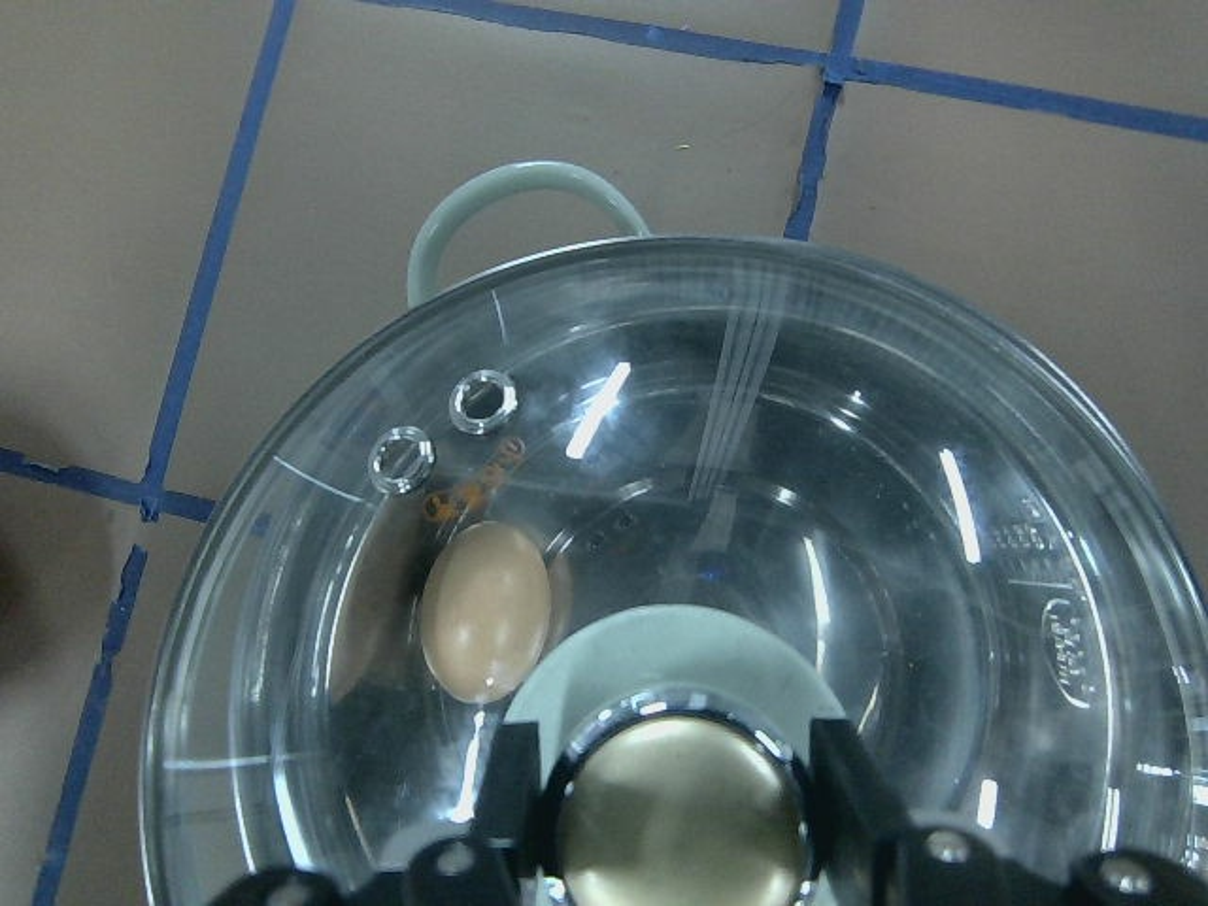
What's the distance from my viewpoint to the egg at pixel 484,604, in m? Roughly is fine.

Approx. 0.27 m

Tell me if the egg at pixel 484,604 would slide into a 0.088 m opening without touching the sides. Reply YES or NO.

YES

